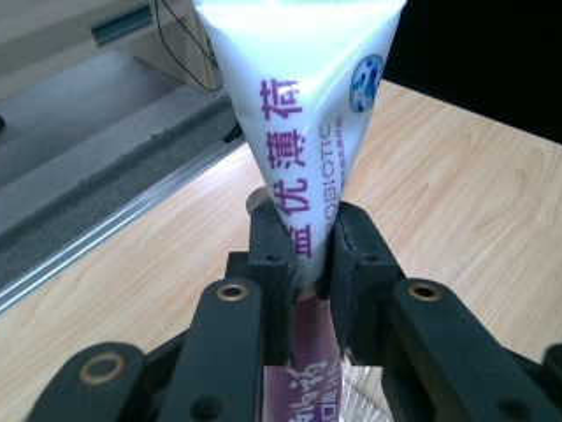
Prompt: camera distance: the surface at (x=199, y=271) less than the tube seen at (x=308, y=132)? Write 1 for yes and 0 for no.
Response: 0

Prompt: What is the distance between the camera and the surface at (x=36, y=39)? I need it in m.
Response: approximately 1.023 m

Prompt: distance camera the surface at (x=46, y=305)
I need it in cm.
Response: approximately 29.6 cm

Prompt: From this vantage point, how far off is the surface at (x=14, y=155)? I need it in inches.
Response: approximately 53.5 in

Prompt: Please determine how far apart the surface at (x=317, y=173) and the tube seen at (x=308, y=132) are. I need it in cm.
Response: approximately 1.0 cm

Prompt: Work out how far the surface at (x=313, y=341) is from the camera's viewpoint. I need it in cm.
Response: approximately 10.3 cm

